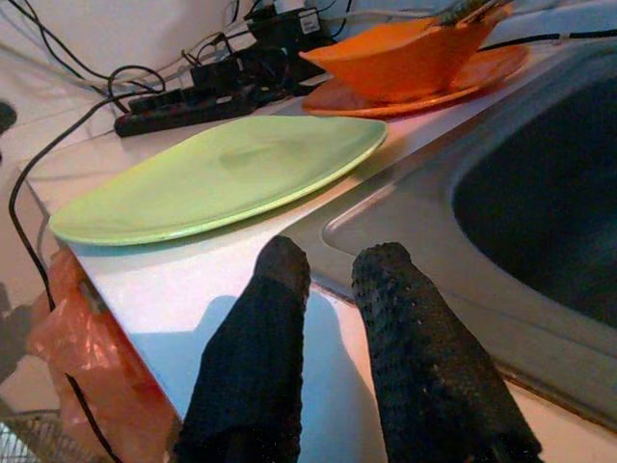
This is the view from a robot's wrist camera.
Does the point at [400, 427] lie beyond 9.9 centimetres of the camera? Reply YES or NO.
NO

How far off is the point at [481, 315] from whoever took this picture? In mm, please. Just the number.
114

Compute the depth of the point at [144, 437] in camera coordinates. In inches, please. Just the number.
18.0

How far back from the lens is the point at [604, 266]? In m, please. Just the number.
0.344

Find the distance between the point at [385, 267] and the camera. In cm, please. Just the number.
8.6

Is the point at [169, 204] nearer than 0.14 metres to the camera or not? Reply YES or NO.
NO

